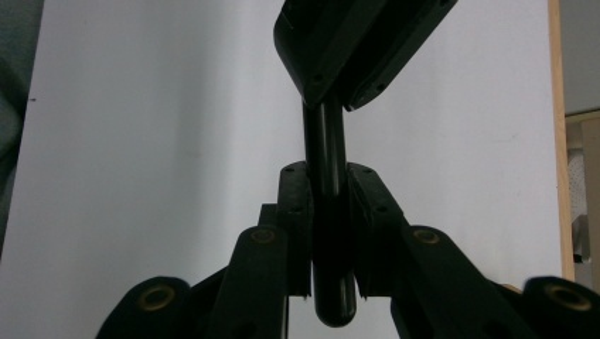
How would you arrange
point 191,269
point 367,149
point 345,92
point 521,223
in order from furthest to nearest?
point 521,223 → point 367,149 → point 191,269 → point 345,92

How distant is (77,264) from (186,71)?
0.352 ft

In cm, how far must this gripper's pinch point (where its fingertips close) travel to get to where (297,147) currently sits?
8.8

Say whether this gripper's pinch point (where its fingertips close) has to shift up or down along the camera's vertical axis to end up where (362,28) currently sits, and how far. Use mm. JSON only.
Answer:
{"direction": "up", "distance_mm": 41}

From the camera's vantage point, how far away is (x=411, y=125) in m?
0.25

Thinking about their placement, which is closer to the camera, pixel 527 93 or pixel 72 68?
pixel 72 68

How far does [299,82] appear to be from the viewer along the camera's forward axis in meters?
0.08

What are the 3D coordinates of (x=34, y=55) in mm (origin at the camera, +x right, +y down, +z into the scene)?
(-118, -51, 136)

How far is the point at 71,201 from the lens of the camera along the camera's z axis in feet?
0.45

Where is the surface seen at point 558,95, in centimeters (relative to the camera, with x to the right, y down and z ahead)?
(38.2, -11.0, 44.8)

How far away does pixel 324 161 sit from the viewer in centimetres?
8.3

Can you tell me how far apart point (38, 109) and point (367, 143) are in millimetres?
189

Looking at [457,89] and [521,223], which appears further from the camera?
[521,223]

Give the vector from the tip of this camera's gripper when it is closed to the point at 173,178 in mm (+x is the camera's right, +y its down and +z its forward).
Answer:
(-74, -4, 46)

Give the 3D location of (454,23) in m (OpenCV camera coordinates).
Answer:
(0.151, -0.142, 0.295)

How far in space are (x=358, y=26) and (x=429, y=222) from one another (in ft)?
0.72

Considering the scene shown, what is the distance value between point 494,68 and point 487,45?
0.98 inches

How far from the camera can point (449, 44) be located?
0.29 meters

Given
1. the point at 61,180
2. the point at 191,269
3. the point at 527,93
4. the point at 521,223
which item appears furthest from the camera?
the point at 527,93

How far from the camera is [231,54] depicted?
0.587ft

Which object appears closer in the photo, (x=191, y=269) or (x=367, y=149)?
(x=191, y=269)

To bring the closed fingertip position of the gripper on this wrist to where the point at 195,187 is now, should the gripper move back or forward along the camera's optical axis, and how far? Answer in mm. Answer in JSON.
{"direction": "forward", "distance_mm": 51}

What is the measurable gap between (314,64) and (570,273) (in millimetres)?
538

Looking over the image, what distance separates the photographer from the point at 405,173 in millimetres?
243

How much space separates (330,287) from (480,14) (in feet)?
1.16

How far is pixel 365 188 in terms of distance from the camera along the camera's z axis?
83 millimetres

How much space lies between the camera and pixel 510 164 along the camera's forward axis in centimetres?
32.5
